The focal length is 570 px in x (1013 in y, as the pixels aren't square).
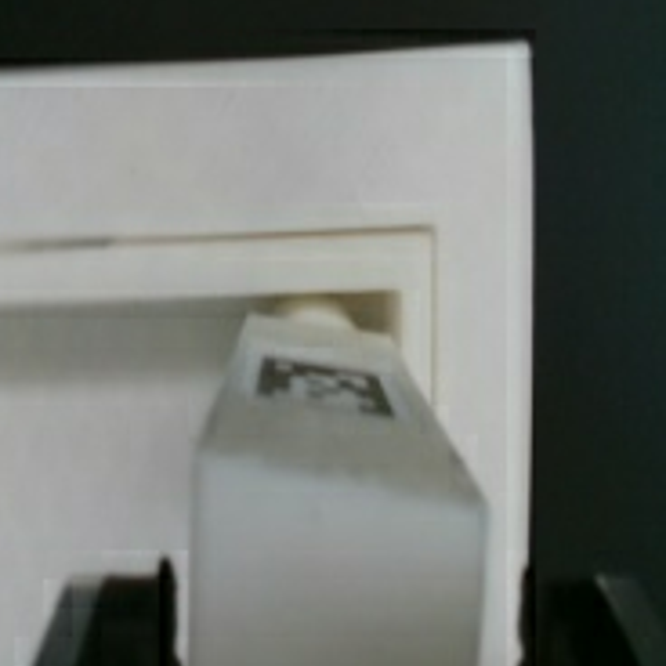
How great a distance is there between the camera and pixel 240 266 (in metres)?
0.117

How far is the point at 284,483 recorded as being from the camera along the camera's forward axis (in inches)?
2.37

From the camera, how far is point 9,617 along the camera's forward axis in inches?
5.79

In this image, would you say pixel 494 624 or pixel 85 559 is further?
pixel 85 559

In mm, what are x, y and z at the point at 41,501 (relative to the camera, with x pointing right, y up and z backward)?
(-75, -24, -145)

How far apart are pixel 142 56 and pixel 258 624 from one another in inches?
4.13

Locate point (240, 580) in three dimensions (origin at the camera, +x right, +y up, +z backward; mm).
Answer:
(-10, -15, -60)

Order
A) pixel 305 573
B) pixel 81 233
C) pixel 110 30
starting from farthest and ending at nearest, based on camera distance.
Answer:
1. pixel 110 30
2. pixel 81 233
3. pixel 305 573

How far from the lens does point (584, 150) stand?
0.490 ft

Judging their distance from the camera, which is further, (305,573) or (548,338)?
(548,338)

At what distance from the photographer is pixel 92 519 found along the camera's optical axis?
0.481ft

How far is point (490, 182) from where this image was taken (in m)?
0.118

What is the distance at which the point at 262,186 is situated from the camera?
0.115 m

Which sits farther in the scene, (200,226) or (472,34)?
(472,34)

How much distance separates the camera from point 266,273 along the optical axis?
0.384 ft

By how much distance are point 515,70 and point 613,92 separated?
4.7 cm

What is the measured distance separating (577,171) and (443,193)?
51mm

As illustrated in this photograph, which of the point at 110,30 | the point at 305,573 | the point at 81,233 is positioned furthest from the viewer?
the point at 110,30

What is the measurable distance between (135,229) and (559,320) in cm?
10.7

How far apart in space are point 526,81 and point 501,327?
0.029 metres

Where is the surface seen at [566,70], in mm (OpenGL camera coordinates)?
(59, 37, -147)

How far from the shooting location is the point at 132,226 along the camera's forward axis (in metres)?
0.115

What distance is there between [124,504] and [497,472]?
0.302 ft
